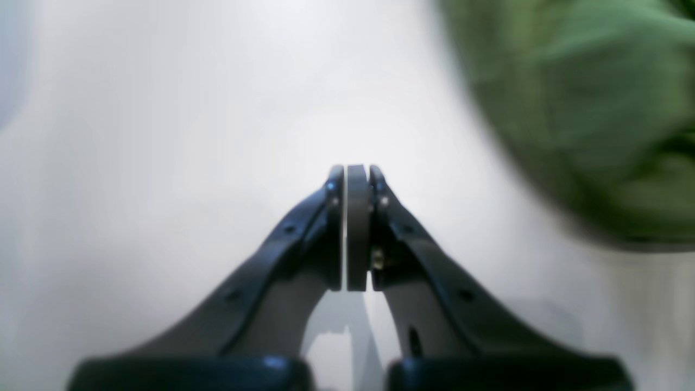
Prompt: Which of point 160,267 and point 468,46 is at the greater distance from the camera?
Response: point 468,46

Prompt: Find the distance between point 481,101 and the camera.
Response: 180mm

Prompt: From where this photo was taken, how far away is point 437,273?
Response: 69mm

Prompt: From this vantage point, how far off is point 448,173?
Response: 167mm

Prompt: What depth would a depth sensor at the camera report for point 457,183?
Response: 166mm

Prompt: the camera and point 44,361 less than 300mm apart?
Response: yes

